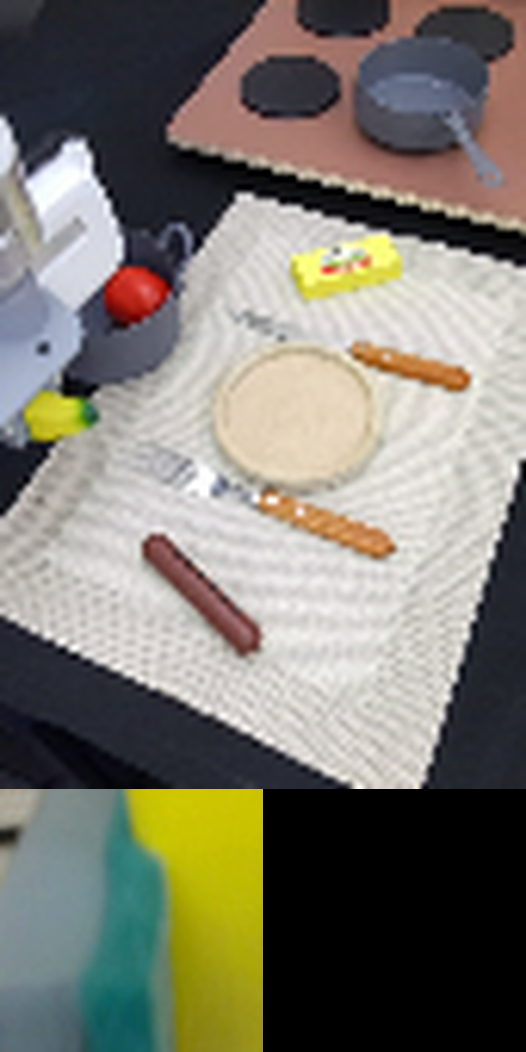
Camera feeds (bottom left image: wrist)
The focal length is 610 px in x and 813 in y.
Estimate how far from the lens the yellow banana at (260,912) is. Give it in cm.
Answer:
Somewhere near 6.3 cm.
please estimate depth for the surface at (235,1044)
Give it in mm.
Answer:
68 mm from the camera.
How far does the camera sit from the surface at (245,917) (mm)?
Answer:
I'd estimate 63 mm.
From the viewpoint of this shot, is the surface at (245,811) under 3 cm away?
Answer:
nope
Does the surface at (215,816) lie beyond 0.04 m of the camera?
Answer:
yep
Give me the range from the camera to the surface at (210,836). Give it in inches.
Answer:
Roughly 2.4 in.
